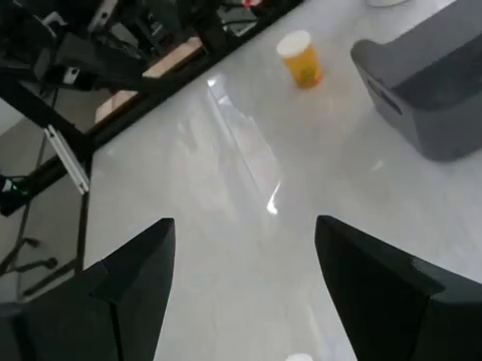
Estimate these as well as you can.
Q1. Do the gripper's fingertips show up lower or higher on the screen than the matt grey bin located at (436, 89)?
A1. lower

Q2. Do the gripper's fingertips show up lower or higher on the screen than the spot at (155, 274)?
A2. higher

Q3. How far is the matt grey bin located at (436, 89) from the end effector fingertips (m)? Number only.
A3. 0.343

